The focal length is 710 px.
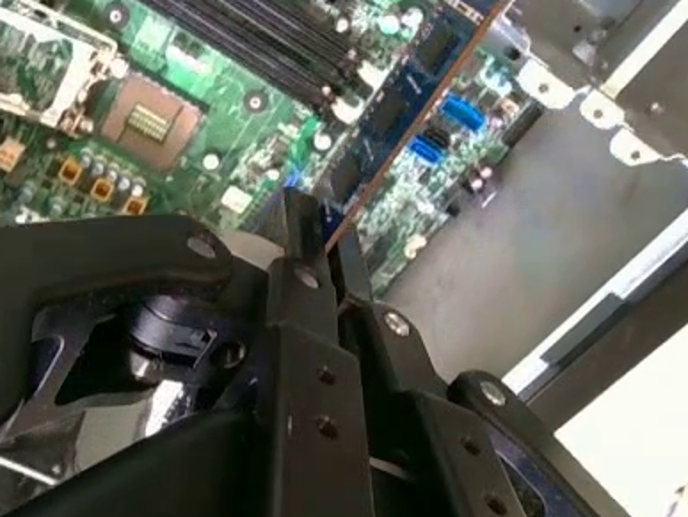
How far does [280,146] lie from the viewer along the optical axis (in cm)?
35.4

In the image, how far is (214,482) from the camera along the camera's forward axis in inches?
3.00

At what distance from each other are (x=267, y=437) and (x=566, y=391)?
182 millimetres

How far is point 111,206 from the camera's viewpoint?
365mm

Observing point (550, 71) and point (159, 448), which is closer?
point (159, 448)

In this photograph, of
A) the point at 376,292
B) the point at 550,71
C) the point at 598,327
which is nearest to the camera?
the point at 550,71

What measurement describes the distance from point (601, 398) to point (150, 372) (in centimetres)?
18.1

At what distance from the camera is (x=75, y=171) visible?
1.144 ft

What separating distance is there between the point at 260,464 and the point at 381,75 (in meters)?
0.266

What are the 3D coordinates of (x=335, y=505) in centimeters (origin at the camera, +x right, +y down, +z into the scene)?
(-0.1, 2.5, 7.1)

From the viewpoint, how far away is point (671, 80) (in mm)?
288

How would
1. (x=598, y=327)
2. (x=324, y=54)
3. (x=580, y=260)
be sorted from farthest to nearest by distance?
(x=324, y=54) > (x=580, y=260) > (x=598, y=327)

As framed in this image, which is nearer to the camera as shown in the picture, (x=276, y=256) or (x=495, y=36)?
(x=276, y=256)

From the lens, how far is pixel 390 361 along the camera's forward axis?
0.112m

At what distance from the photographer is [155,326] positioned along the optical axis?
3.99 inches

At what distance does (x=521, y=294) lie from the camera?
30.2 cm

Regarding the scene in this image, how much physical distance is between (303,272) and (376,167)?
3.1 cm

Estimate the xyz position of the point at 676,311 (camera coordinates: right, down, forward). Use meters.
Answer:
(0.101, 0.016, 0.221)

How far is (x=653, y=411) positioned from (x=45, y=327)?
0.508 m

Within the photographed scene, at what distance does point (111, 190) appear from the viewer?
0.353m

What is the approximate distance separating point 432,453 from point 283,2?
26.6 cm

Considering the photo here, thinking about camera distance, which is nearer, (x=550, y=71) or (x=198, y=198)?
(x=550, y=71)

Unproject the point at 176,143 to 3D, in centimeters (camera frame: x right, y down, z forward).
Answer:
(-8.4, -5.8, 34.7)
